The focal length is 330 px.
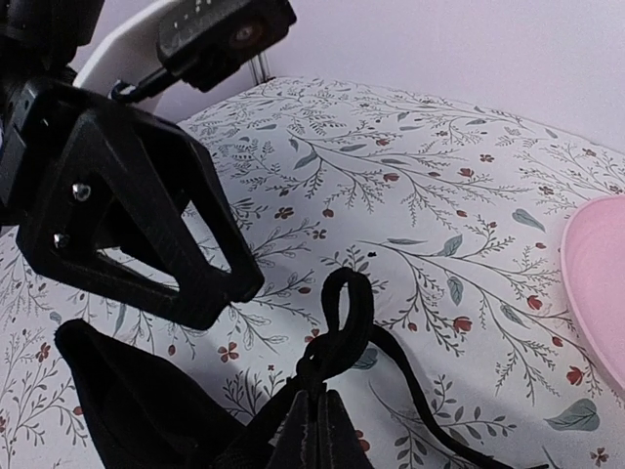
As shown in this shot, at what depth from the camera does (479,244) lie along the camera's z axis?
0.22 m

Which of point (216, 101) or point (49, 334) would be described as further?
point (216, 101)

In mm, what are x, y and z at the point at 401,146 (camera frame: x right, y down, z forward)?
(96, -95, 348)

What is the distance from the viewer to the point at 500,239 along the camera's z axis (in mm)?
221

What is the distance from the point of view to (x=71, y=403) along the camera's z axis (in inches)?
6.63

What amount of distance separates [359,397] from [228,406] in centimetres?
7.3

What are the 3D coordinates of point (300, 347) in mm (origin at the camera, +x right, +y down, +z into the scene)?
(-8, 67, 188)

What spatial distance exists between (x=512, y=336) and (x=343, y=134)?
29.9cm

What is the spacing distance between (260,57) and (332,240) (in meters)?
0.59

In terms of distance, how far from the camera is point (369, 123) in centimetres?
40.3

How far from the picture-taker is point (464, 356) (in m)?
0.16

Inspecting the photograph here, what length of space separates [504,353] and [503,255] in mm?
79

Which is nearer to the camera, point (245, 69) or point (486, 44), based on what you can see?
point (486, 44)

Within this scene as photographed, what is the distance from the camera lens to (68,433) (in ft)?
0.49

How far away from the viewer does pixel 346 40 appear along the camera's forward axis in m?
0.51

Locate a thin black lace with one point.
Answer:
(347, 274)

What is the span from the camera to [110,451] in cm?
12.9

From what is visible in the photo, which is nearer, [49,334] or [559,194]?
[49,334]
